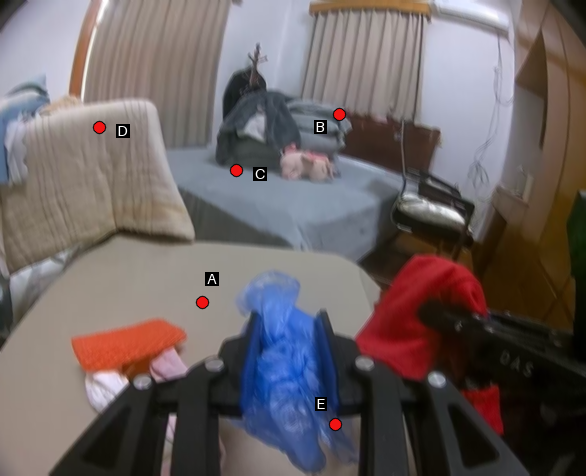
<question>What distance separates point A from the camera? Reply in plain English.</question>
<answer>Depth: 0.323 metres.</answer>
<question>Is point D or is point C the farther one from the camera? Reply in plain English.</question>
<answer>Point C is farther.</answer>
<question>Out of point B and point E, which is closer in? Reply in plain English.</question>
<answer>Point E is nearer the lens.</answer>
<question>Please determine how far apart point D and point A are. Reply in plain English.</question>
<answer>I'd say 0.369 metres.</answer>
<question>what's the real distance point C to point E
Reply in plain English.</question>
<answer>Roughly 1.363 metres in a straight line.</answer>
